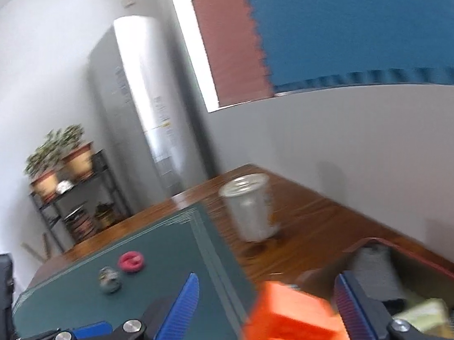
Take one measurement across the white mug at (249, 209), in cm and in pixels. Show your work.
Actual span ≈ 7.9 cm
Endpoints: (228, 213), (272, 205)
Span in pixels = √((272 - 228)² + (213 - 205)²) = 45 px
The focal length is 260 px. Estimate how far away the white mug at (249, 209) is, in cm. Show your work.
Distance = focal length · actual span / span in pixels = 260 · 7.9 / 45 = 45.6 cm
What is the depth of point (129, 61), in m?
1.089
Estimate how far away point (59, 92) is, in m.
1.305
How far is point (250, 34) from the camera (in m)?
0.570
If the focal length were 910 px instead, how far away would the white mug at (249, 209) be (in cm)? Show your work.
Distance = focal length · actual span / span in pixels = 910 · 7.9 / 45 = 159.8 cm
